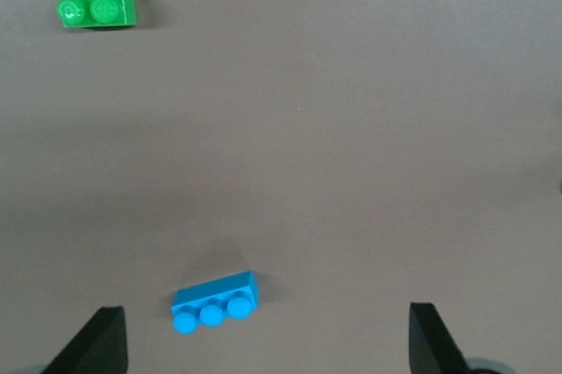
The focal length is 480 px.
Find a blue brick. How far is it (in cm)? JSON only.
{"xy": [206, 303], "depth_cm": 54.5}
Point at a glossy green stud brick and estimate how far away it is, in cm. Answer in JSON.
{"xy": [100, 10], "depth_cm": 46.2}
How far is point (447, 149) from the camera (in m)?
0.564
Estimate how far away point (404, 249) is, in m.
0.587
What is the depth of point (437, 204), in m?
0.577
